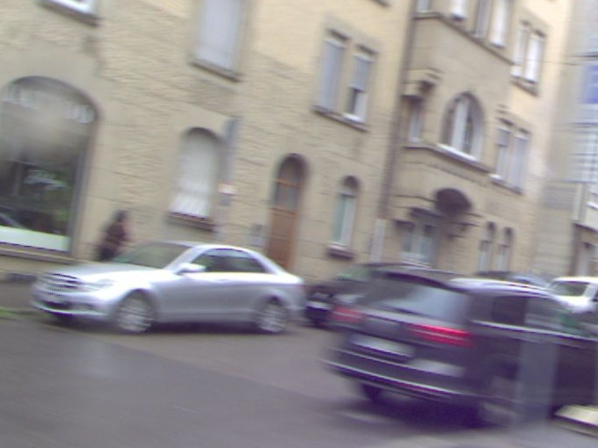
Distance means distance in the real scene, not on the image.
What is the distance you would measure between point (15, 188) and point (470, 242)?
1355 centimetres

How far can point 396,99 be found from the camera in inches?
969

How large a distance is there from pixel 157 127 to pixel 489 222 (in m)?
13.2

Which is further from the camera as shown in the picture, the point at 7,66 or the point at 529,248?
the point at 529,248

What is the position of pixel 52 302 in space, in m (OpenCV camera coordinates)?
(-3.43, 1.11, 13.17)

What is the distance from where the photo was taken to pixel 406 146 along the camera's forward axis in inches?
982

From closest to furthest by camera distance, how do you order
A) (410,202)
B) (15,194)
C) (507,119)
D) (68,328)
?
(68,328) < (15,194) < (410,202) < (507,119)

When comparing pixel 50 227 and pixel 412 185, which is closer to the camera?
pixel 50 227

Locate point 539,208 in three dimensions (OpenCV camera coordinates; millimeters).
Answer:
(9647, -649, 33974)

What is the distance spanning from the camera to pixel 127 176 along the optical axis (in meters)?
18.7

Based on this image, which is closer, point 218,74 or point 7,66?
point 7,66

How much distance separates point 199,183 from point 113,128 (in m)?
2.51

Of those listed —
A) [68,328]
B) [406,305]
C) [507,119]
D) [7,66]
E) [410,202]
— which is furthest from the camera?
[507,119]

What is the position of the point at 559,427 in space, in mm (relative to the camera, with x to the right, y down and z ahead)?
(2806, 2118, 8974)

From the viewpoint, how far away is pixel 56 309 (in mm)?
13327

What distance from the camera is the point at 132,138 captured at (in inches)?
737

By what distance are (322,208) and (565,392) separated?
45.0 feet

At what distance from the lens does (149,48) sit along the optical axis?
18872 mm

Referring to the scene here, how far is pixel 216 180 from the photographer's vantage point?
809 inches

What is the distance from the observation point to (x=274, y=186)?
2166 cm

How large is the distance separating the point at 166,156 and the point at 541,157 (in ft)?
52.5

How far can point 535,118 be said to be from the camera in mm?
29992

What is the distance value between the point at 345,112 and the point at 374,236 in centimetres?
345
